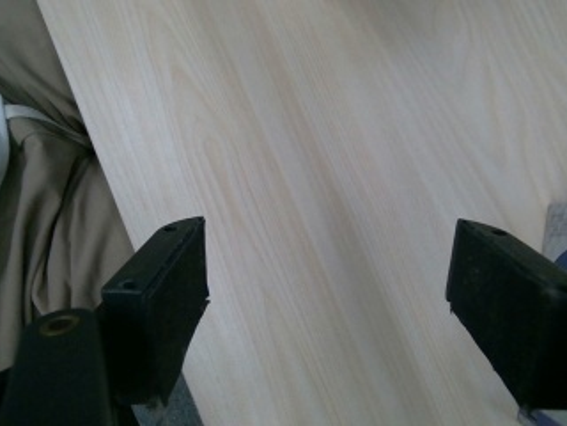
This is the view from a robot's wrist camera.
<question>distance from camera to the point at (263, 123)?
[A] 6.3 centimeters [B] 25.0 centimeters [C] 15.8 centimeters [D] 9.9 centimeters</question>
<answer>B</answer>
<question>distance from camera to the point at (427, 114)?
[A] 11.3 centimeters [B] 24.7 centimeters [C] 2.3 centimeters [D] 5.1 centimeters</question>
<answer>B</answer>
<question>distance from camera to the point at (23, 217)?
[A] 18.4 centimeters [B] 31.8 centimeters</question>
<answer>B</answer>
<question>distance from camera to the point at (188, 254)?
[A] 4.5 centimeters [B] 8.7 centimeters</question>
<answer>B</answer>
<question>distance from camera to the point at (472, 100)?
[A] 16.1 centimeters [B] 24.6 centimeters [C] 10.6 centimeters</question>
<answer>B</answer>
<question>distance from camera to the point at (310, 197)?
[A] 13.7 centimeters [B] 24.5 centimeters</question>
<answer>B</answer>
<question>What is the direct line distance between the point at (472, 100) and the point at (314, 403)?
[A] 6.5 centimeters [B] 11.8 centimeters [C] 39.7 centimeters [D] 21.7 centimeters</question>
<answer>D</answer>
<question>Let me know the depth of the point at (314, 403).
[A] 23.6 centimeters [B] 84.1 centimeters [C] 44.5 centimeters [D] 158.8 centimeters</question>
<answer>A</answer>
